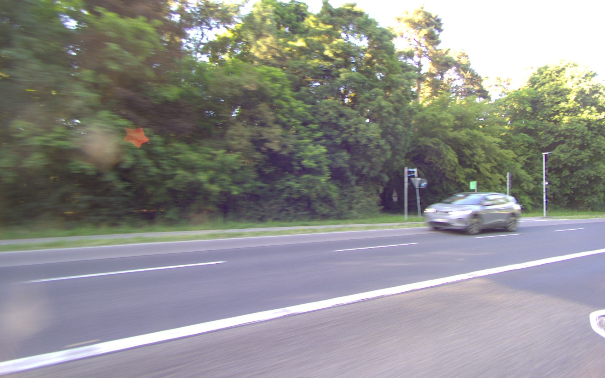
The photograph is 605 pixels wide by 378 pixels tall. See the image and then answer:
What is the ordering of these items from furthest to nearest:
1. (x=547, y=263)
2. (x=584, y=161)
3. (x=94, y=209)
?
(x=584, y=161) > (x=94, y=209) > (x=547, y=263)

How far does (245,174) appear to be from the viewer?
52.0 ft

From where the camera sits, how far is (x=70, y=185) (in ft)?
38.2

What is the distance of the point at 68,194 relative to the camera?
12.2m

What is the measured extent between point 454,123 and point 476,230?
1815 centimetres

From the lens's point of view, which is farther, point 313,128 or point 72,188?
point 313,128

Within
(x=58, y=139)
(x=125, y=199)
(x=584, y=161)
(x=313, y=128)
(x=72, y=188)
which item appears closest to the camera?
(x=58, y=139)

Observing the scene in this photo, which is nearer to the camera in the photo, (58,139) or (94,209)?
(58,139)

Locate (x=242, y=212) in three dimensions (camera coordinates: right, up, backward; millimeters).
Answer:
(-3245, -1066, -16199)

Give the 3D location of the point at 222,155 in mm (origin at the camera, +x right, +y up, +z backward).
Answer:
(-4103, 1711, -15516)

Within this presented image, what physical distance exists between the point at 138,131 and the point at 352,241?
10.00 meters

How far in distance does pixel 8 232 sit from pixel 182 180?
229 inches

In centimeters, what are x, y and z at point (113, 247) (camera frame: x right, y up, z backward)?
(-461, -131, -748)

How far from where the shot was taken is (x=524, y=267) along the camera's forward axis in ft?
20.8

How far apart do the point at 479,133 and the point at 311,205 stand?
60.2 feet

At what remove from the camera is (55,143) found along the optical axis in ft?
33.4

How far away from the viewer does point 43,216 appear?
1201 cm

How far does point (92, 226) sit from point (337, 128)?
14.3 m

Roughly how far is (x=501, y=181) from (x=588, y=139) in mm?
10165

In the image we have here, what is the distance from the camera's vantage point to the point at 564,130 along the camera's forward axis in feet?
99.4

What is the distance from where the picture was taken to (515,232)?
465 inches

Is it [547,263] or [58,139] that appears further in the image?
[58,139]

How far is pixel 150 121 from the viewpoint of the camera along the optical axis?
13.5 metres
